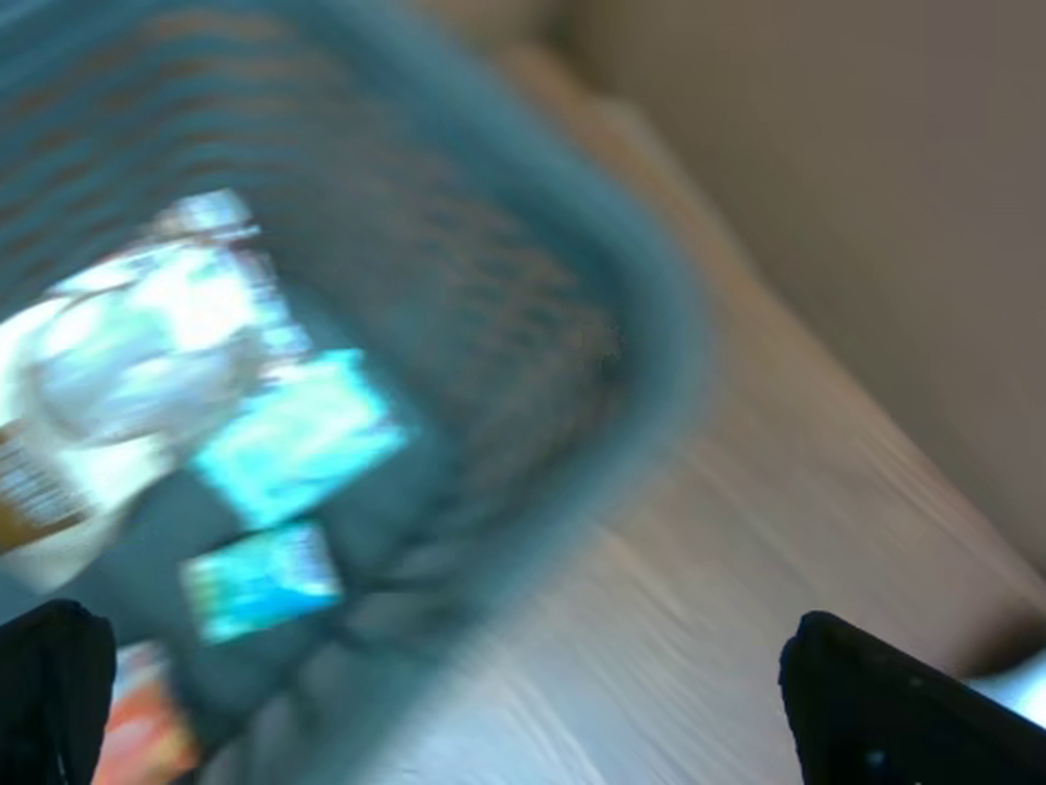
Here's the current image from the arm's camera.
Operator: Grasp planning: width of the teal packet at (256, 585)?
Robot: 5 centimeters
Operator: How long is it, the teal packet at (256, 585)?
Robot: 9 centimeters
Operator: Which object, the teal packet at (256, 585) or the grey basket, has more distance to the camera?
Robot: the teal packet
